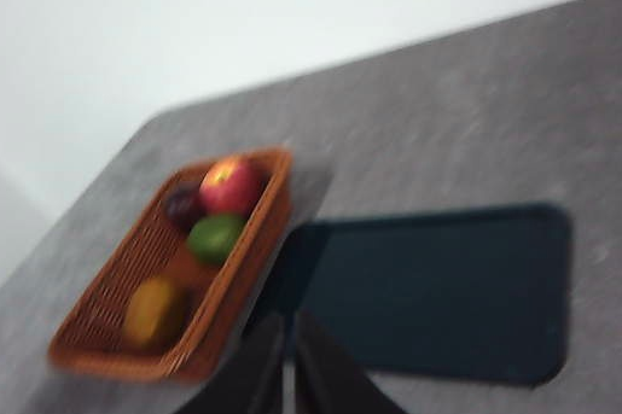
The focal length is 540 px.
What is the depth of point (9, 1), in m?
1.014
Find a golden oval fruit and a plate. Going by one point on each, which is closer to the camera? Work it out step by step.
Golden oval fruit: at (157, 313), depth: about 51.5 cm
Plate: at (434, 291), depth: about 43.8 cm
Compare the depths: 43.8 < 51.5
Answer: plate
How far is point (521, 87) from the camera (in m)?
0.585
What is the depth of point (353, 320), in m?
0.455
